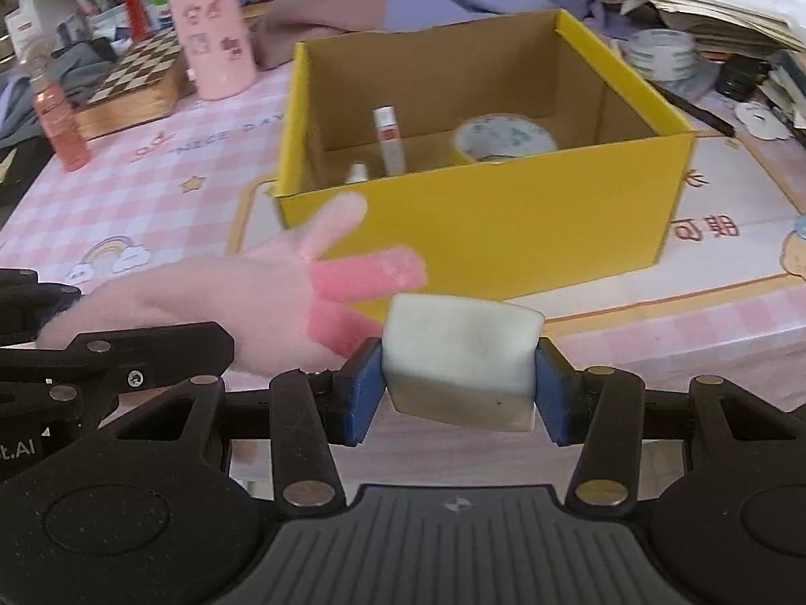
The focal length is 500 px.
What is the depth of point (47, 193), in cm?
46.8
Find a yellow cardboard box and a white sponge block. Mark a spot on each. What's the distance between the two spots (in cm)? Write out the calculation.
Yellow cardboard box: at (580, 212), depth ≈ 28.9 cm
White sponge block: at (458, 359), depth ≈ 13.3 cm
Offset in the image plane ≈ 8.7 cm
Depth offset = 28.9 − 13.3 = 15.6 cm
Straight-line distance = √(offset in the image plane² + depth offset²) = √(8.7² + 15.6²) = 17.9 cm
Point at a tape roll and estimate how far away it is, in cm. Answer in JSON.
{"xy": [491, 136], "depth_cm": 43.3}
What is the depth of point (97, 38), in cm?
75.1
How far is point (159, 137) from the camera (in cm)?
52.6
